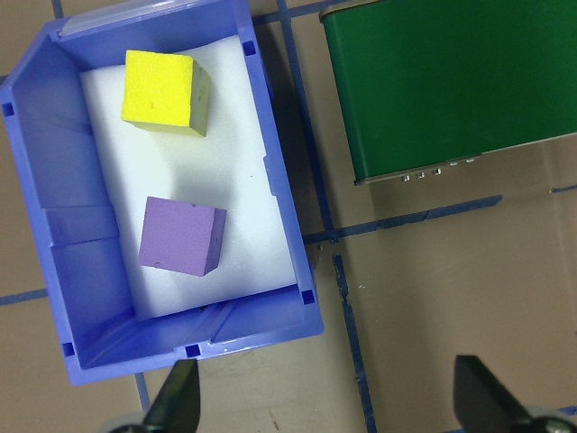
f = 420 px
> What's the distance between the point at (192,237) and the yellow block seen at (165,90)? (Unit: cm) Round it.
13 centimeters
> Give me the depth of the yellow block seen at (165,90). (Unit: cm) Round it.
35 centimeters
> Say the depth of the purple block seen at (182,236). (Unit: cm) Round it.
35 centimeters
